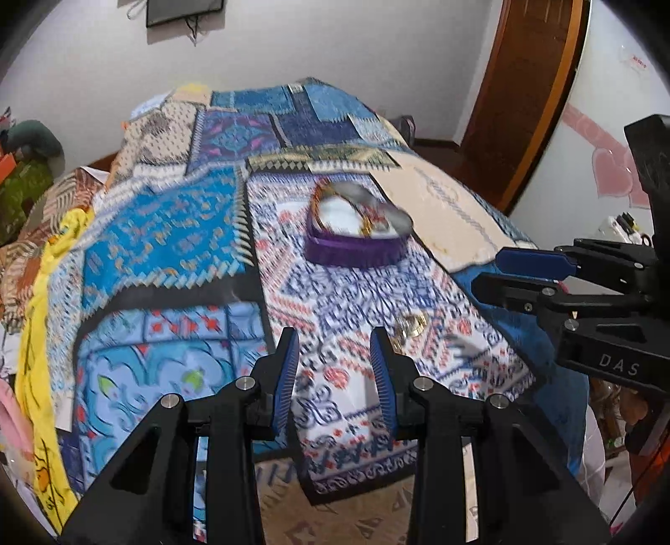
What distance separates the point at x=406, y=327 from the camera? (in cm) Return JSON.
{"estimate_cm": 18.4}
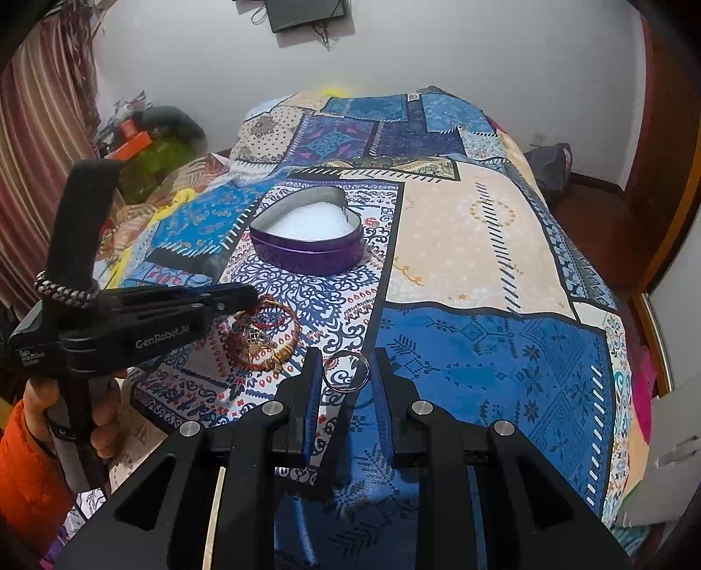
What distance separates the point at x=515, y=185 from the camera? (in cm) Return JSON.
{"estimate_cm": 30.8}
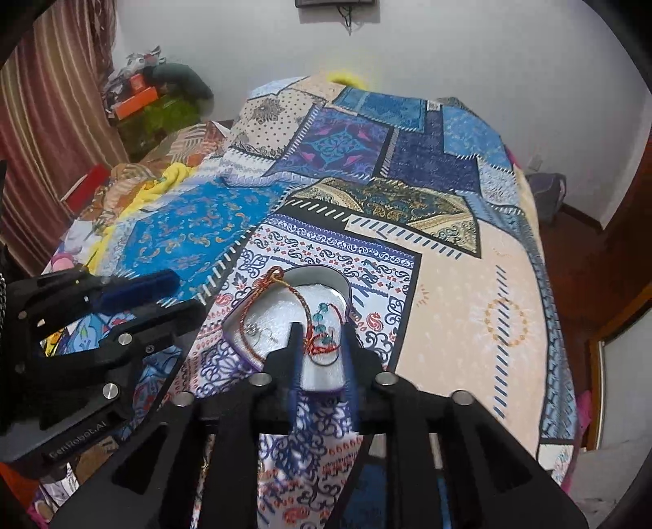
What distance separates the point at x=306, y=106 from the camera? (in cm) Return JSON.
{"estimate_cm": 52.4}
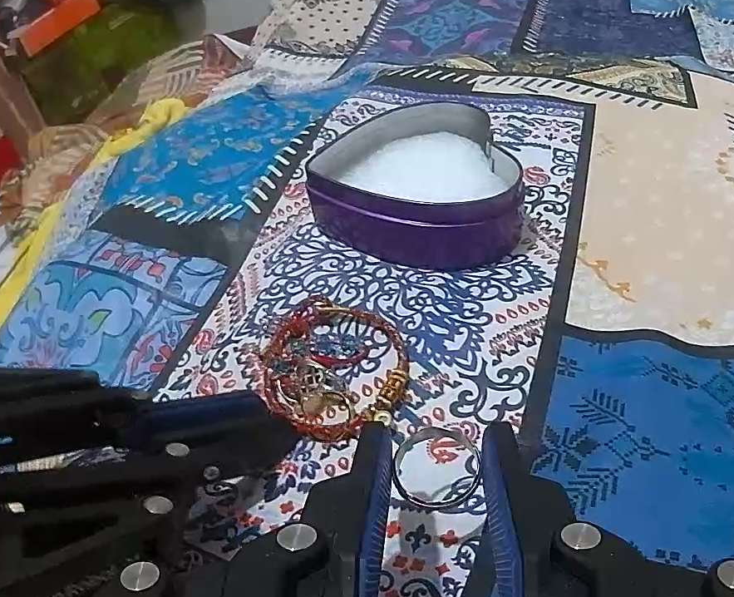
What distance separates the point at x=282, y=407 from the camera? (in cm) Return JSON.
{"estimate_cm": 18.8}
